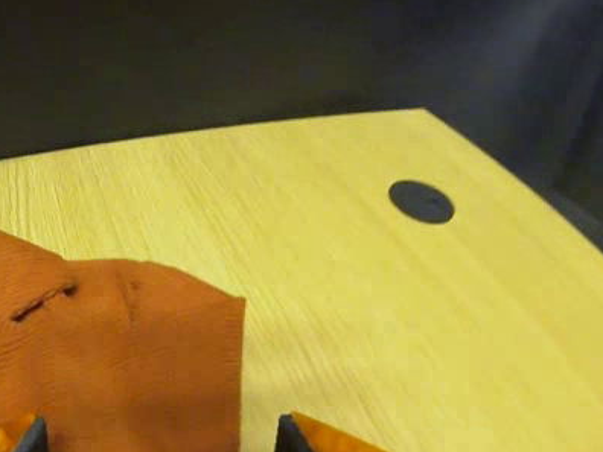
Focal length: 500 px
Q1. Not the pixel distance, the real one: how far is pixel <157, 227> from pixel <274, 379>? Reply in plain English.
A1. The actual distance between pixel <157, 227> and pixel <274, 379> is close to 12.7 centimetres.

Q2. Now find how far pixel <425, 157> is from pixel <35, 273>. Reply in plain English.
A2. The distance from pixel <35, 273> to pixel <425, 157> is 32.9 centimetres.

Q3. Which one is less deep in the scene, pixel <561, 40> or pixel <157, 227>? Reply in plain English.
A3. Between pixel <561, 40> and pixel <157, 227>, the one more in the foreground is pixel <157, 227>.

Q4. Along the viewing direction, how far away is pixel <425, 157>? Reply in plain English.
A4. The distance between the lens and pixel <425, 157> is 41.9 centimetres.

